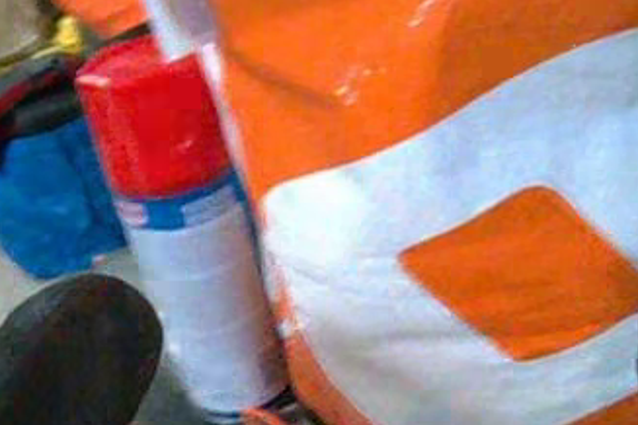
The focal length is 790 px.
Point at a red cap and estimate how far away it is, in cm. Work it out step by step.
Pixel: (151, 110)
Edges: (127, 42), (177, 193)
Span in pixels = sqrt((177 - 127)**2 + (193 - 42)**2) = 159 px
Physical span ~ 6.8 cm
Distance from the camera = focal length * physical span / span in pixels = 790 * 6.8 / 159 = 33.8 cm
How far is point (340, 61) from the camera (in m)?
0.218
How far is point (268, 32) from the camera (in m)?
0.230
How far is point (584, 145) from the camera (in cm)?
22.3
